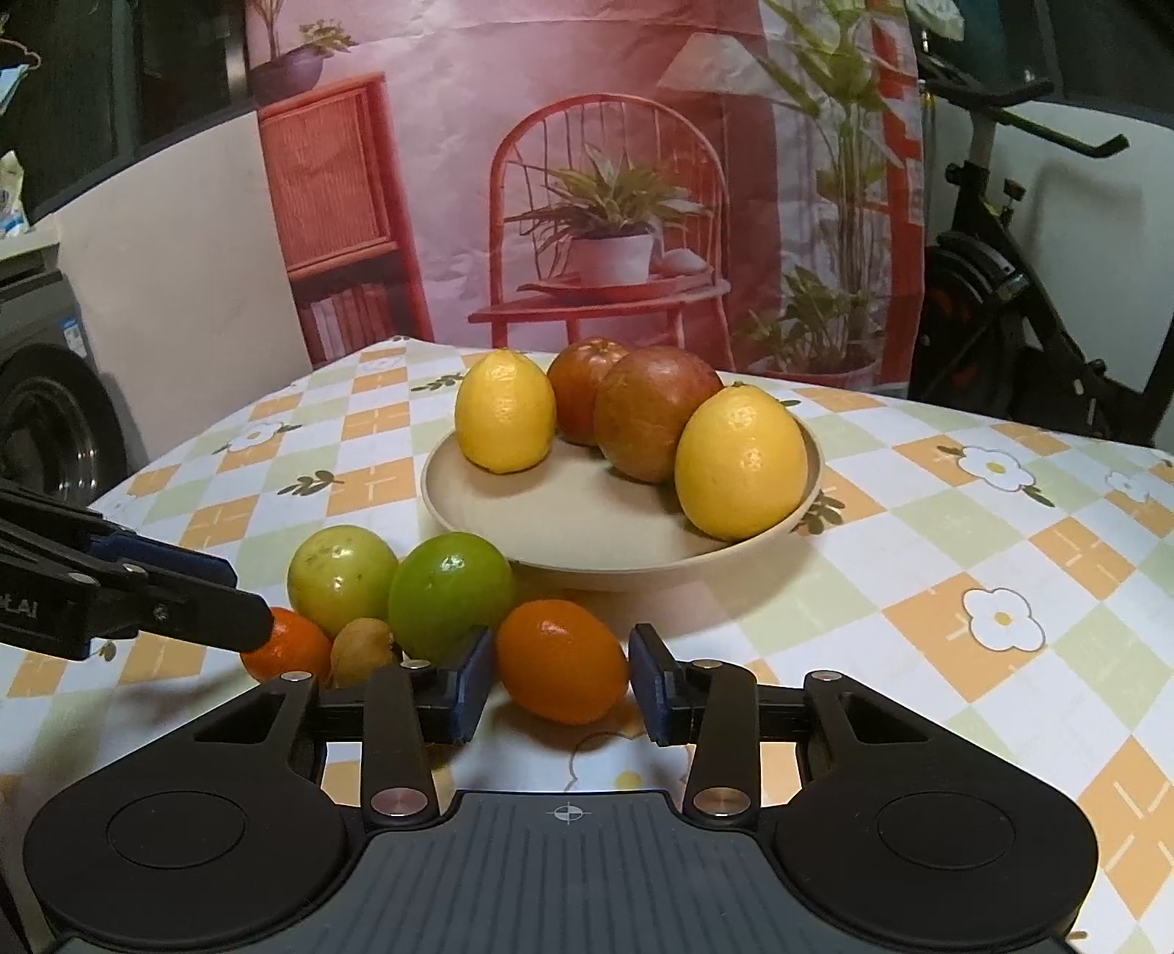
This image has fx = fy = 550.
**Question:** With focus locked on the small orange fruit at 560,664, does the exercise bike at 976,362 sit in front of the focus or behind the focus?
**Answer:** Behind the focus.

**Question:** If image x increased to the left instead, would the x of the exercise bike at 976,362 minus the x of the lemon at 739,472 be negative or positive?
**Answer:** Negative.

**Question:** In a horizontally flipped copy of this photo, is the lemon at 739,472 to the right or left of the exercise bike at 976,362?
**Answer:** Right.

**Question:** If you ran a tape measure from the lens to each object, which of the exercise bike at 976,362 or the small orange fruit at 560,664 would give the larger reading?
**Answer:** The exercise bike.

